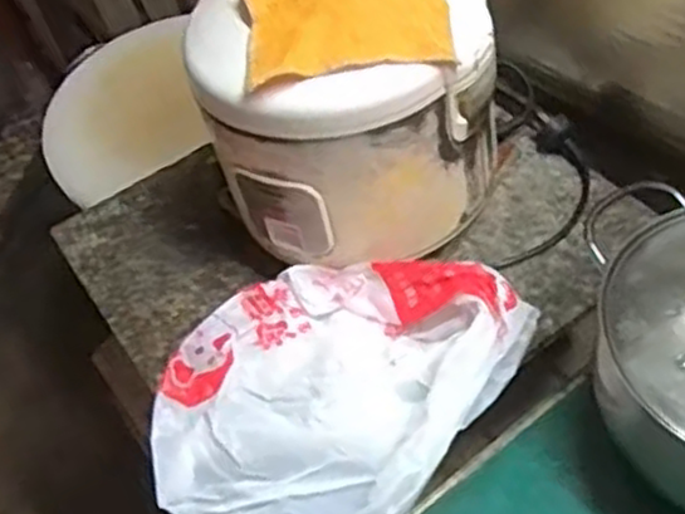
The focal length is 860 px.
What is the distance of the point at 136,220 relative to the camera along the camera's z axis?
3.088 feet

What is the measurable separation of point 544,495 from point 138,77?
2.690 feet

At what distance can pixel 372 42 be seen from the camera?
0.649 metres

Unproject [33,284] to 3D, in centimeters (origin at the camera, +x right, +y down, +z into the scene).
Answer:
(-70.0, 6.0, 203.6)

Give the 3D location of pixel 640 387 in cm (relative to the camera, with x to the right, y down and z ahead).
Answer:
(19.3, 8.4, 55.1)

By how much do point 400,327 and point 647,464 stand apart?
9.37 inches

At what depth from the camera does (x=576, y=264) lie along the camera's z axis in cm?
78.9

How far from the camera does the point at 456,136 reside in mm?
717

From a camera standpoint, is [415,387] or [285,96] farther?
[415,387]

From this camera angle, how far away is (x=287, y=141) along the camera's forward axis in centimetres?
68.5

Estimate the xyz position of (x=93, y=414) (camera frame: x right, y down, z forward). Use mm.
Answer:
(-513, 324, 1865)

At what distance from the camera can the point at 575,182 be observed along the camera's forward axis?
86.7cm

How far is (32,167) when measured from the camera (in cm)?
215.6

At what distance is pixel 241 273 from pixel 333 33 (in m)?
0.295

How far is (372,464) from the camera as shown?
0.672 m

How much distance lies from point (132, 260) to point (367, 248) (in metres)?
0.264

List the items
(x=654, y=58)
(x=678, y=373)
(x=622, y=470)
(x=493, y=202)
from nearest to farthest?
(x=678, y=373), (x=622, y=470), (x=493, y=202), (x=654, y=58)

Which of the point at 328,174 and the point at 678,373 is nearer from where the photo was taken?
the point at 678,373

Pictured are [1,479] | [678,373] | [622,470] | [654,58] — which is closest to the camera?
[678,373]

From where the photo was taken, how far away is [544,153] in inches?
35.35

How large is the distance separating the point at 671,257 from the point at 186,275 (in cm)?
46.7

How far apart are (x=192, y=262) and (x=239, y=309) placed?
12.2cm
